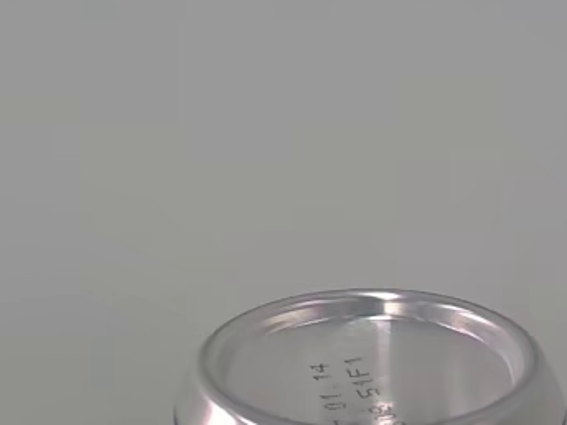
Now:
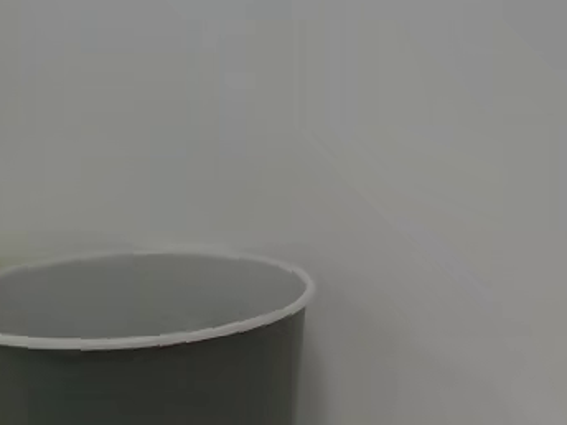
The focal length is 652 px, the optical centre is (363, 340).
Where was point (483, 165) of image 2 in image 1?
out of view
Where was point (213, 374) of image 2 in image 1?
out of view
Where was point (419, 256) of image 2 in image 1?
out of view
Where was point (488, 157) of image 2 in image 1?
out of view
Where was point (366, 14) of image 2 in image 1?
out of view
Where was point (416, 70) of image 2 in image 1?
out of view
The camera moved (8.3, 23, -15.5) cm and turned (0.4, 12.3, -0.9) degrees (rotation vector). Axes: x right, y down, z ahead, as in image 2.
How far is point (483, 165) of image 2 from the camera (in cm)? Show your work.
Same point in image 1: out of view, so can't triangulate
Depth ≈ 45.5 cm
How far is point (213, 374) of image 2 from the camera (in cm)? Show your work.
Same point in image 1: out of view, so can't triangulate
Depth ≈ 32.0 cm
